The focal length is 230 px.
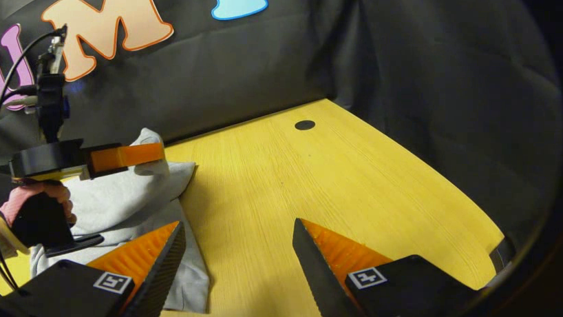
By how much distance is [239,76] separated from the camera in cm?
58.7

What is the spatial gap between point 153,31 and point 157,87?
0.19 metres

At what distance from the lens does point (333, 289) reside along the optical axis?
0.265 feet

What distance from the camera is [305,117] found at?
62.7 centimetres

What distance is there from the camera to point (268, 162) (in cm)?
46.3

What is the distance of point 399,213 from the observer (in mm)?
293

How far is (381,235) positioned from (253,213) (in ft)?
0.65

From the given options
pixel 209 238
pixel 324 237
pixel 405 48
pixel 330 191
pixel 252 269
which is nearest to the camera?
pixel 324 237

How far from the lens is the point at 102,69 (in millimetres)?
419

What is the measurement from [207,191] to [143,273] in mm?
339

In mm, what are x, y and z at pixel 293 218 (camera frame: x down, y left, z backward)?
(103, -21, -323)

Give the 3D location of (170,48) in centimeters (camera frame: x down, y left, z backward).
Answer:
(-34.2, 29.6, -48.1)

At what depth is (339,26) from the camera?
62.6 cm

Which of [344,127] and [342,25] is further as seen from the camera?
[342,25]

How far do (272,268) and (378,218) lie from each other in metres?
0.17

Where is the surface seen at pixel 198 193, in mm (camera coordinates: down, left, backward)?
(80, 157, -403)

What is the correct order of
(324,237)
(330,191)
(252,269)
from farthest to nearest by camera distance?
(330,191) → (252,269) → (324,237)

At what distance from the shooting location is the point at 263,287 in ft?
0.75

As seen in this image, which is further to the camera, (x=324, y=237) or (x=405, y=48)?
(x=405, y=48)

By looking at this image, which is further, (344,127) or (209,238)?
(344,127)

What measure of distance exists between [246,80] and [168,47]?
0.26 metres

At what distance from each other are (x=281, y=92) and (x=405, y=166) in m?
0.45

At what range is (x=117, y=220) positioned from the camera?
0.999 ft
